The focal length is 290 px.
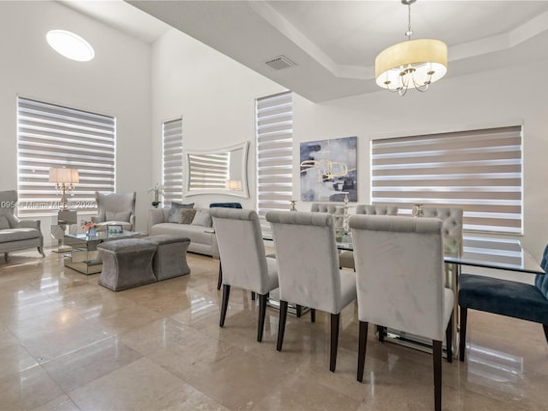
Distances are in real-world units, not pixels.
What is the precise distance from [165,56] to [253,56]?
506cm

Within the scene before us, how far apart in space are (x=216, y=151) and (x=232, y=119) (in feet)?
2.49

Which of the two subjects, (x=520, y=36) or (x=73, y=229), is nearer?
(x=520, y=36)

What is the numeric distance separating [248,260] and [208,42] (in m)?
2.20

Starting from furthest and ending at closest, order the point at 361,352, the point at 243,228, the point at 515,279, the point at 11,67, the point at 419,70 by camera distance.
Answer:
the point at 11,67, the point at 515,279, the point at 419,70, the point at 243,228, the point at 361,352

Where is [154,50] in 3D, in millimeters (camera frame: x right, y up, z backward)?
(-2998, 3909, -7295)

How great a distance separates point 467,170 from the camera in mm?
3564

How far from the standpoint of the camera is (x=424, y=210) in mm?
2961

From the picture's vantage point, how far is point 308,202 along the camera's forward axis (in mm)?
4813

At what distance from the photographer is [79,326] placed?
2327 mm

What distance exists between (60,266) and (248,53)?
3923mm

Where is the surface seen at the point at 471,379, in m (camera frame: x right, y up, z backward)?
(1.15, -1.01, -1.65)

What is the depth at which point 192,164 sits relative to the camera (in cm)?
650

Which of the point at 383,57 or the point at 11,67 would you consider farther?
the point at 11,67

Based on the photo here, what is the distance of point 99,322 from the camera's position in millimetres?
2395

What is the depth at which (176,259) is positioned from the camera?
3.68m

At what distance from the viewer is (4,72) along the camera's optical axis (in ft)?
16.5

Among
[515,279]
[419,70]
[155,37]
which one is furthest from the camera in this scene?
[155,37]

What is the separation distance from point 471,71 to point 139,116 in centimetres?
683

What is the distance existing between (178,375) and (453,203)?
365cm

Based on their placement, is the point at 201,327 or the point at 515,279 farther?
the point at 515,279

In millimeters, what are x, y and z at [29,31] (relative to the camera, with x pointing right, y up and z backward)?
(-4437, 3166, -5302)

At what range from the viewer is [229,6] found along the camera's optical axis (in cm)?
228
